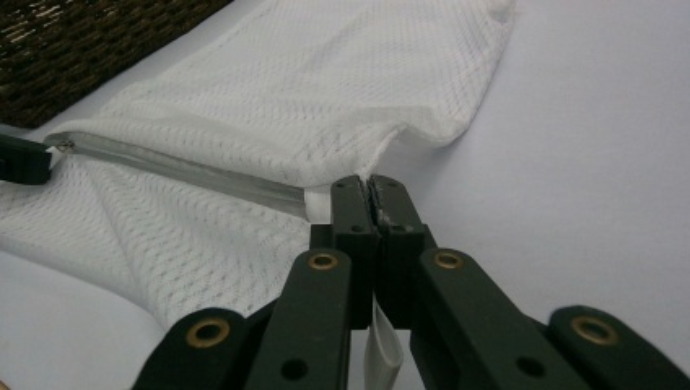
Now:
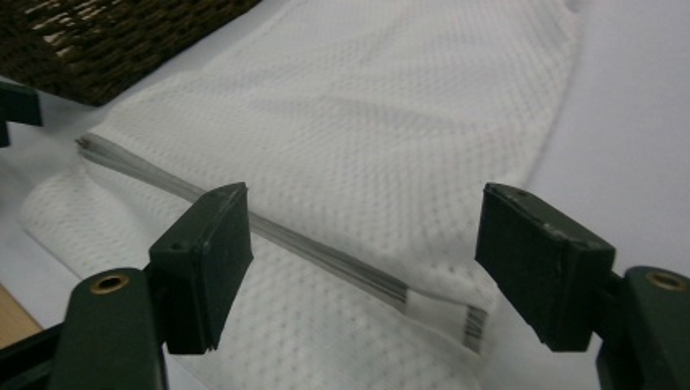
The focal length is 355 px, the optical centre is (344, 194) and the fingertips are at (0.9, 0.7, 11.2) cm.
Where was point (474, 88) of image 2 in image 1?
[405, 91]
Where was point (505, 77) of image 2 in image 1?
[433, 81]
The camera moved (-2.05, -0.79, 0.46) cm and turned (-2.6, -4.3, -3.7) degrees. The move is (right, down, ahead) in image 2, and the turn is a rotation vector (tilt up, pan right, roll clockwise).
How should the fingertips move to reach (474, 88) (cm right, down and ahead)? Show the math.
In image 1: (405, 91)
Lens distortion: small
With the camera's turn undone = (405, 91) rotated by (2.6, 4.3, 3.7) degrees = (441, 77)
Shift in x = 441 − 474 = -33 px
Pixels from centre = 441 − 344 = 97 px
Depth = (focal length × move right − pixels from centre × move ahead) / shift = (355 × (-2.05) − 97 × 0.46) / (-33) = (-727.75 − 44.62) / (-33) = -772.37 / (-33) = 23.4 cm
Right of the camera = (x − centre x) × depth / focal length = (474 − 344) × 23.4 / 355 = 8.6 cm
Down from the camera = (y − centre y) × depth / focal length = (88 − 194) × 23.4 / 355 = -7.0 cm
Offset = (right, down, depth) − fingertips = (8.6, -7.0, 23.4) − (0.9, 0.7, 11.2) = (7.7, -7.7, 12.2) cm
Would closing now pinch that exact spot? no
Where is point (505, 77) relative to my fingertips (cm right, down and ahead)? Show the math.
In image 1: (433, 81)
Lens distortion: small
With the camera's turn undone = (433, 81) rotated by (2.6, 4.3, 3.7) degrees = (472, 67)
Shift in x = 472 − 505 = -33 px
Pixels from centre = 472 − 344 = 128 px
Depth = (focal length × move right − pixels from centre × move ahead) / shift = (355 × (-2.05) − 128 × 0.46) / (-33) = (-727.75 − 58.88) / (-33) = -786.63 / (-33) = 23.8 cm
Right of the camera = (x − centre x) × depth / focal length = (505 − 344) × 23.8 / 355 = 10.8 cm
Down from the camera = (y − centre y) × depth / focal length = (77 − 194) × 23.8 / 355 = -7.8 cm
Offset = (right, down, depth) − fingertips = (10.8, -7.8, 23.8) − (0.9, 0.7, 11.2) = (9.9, -8.5, 12.6) cm
Would closing now pinch that exact spot? no
